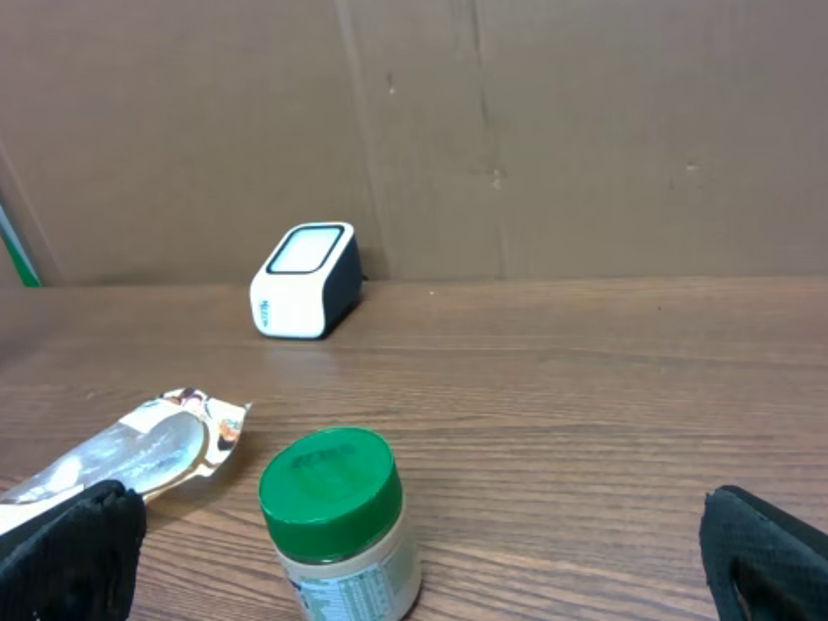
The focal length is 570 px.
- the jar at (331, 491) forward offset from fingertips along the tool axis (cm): 12
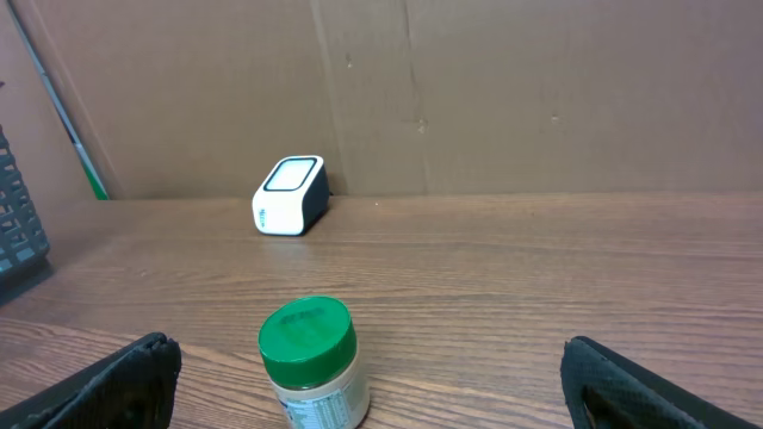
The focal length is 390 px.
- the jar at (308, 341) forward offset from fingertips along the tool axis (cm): 12
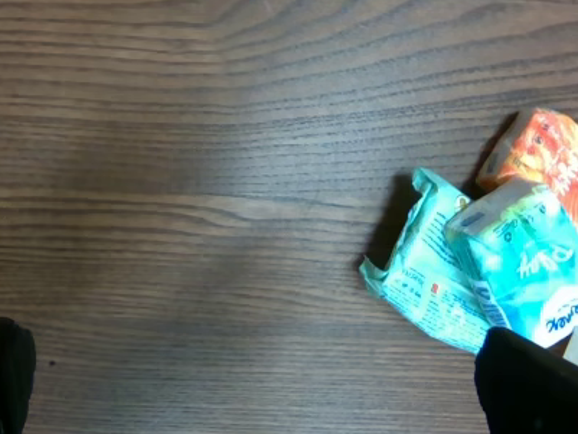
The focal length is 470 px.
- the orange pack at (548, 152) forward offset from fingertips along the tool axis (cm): 16
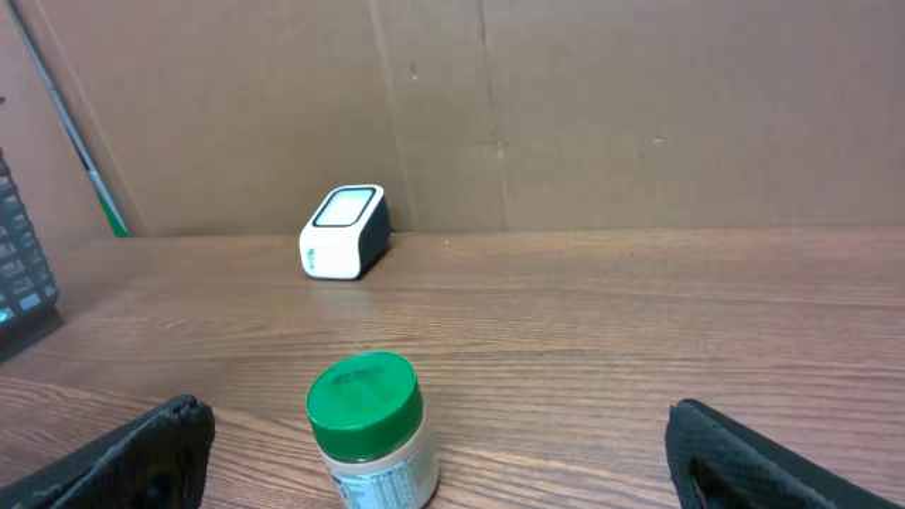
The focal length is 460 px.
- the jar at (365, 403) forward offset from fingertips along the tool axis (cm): 12
